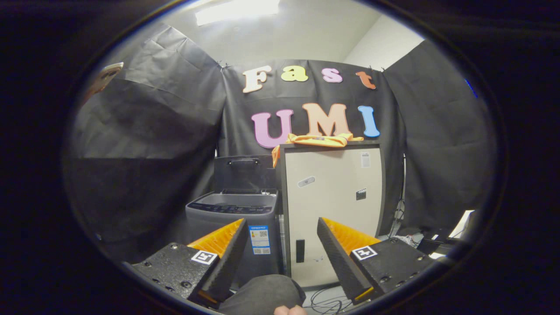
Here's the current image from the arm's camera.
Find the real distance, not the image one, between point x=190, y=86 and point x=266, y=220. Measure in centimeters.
~93 cm

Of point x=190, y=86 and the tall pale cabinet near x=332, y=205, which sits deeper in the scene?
point x=190, y=86

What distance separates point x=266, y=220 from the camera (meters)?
0.45 m.

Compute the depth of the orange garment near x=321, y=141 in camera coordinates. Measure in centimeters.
Its depth is about 41 cm.

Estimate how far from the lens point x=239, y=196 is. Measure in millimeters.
The camera is 717 mm from point x=239, y=196.

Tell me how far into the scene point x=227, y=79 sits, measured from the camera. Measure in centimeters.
Somewhere near 98 cm.

